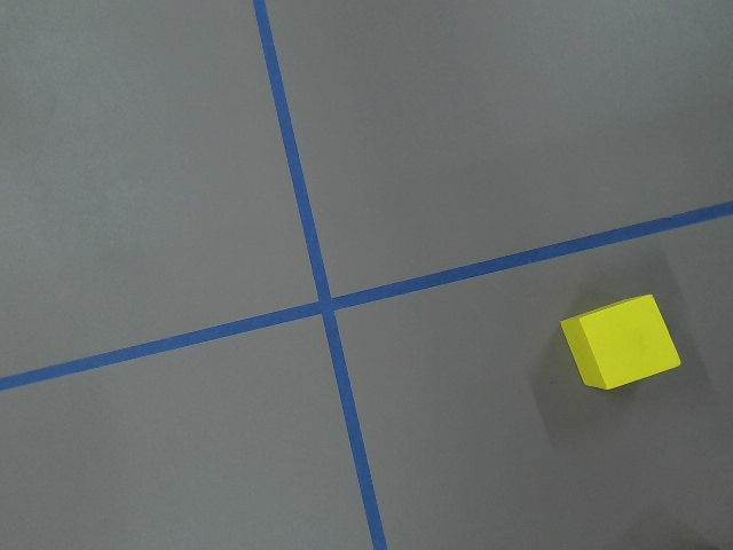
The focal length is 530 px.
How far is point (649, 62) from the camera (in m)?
0.413
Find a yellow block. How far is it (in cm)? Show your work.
Position in the image: (622, 344)
Edges: (575, 358), (667, 327)
Size in the image = sqrt((667 - 575)**2 + (358 - 327)**2) = 97 px
Real size ~ 6.4 cm
Distance = focal length * real size / size in the image = 530 * 6.4 / 97 = 35.0 cm
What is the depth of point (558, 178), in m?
0.410
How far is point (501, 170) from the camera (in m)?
0.415
